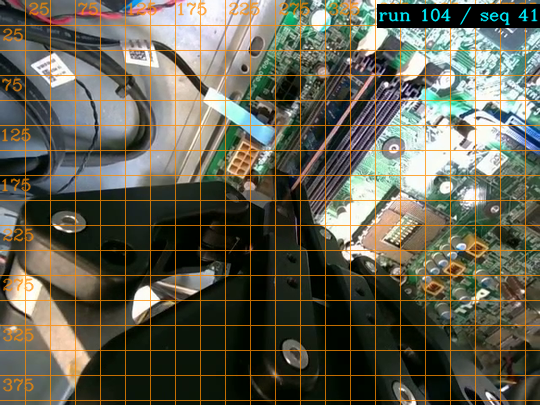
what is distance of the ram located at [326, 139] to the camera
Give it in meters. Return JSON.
{"answer_m": 0.164}
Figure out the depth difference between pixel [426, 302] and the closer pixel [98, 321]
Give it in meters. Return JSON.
{"answer_m": 0.168}
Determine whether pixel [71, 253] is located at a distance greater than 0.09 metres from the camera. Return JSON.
{"answer": false}
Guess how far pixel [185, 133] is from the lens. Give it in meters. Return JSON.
{"answer_m": 0.187}
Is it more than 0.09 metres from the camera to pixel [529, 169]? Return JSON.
{"answer": true}
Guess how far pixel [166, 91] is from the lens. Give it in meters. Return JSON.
{"answer_m": 0.176}
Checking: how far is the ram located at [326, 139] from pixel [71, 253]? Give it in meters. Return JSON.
{"answer_m": 0.127}
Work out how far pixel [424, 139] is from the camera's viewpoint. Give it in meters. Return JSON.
{"answer_m": 0.171}
